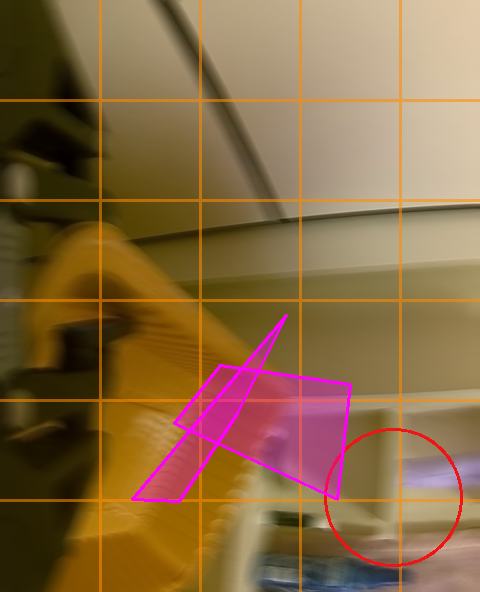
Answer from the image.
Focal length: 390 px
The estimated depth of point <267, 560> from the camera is 12.4 inches.
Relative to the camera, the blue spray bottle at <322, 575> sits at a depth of 11.4 inches.
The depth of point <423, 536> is 12.1 inches.
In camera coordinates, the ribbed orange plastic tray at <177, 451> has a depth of 12.4 inches.
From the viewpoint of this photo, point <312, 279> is 18.7 inches away.
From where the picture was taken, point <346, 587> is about 10.9 inches away.
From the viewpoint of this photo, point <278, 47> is 9.2 inches away.
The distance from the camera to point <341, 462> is 15.0 inches.
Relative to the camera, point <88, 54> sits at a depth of 9.3 inches.
